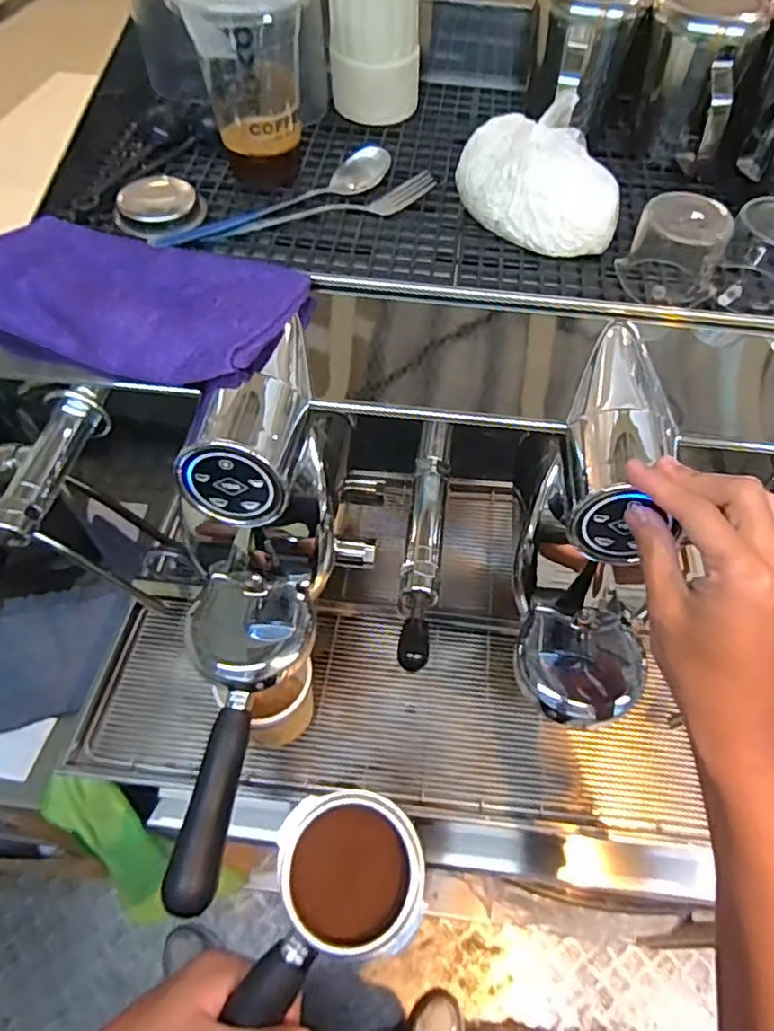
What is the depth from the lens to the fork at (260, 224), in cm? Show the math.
Edges: (159, 247), (435, 181)
Physical span across the line of sight: about 22.0 cm
Span in the image = sqrt((435 - 159)^2 + (247 - 181)^2) = 284 px
Focal length: about 630 px
Depth = focal length * physical span / span in the image = 630 * 22.0 / 284 = 48.8 cm
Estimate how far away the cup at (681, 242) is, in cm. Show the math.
Edges: (694, 193), (652, 304)
Physical span across the line of sight: about 8.6 cm
Span in the image = sqrt((694 - 652)^2 + (304 - 193)^2) = 119 px
Depth = focal length * physical span / span in the image = 630 * 8.6 / 119 = 45.5 cm
